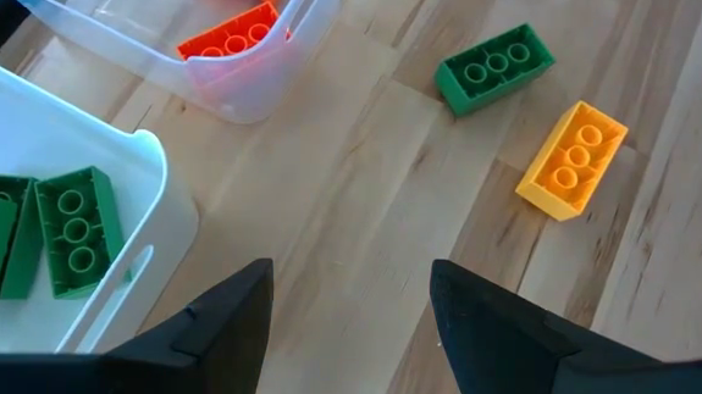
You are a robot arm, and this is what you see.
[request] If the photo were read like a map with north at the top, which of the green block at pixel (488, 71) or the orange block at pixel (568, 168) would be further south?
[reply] the orange block
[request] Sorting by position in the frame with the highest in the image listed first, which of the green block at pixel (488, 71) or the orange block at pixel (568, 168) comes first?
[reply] the green block
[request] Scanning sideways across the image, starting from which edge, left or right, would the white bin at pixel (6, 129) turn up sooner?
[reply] left
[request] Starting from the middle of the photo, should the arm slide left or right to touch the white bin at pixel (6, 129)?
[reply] left
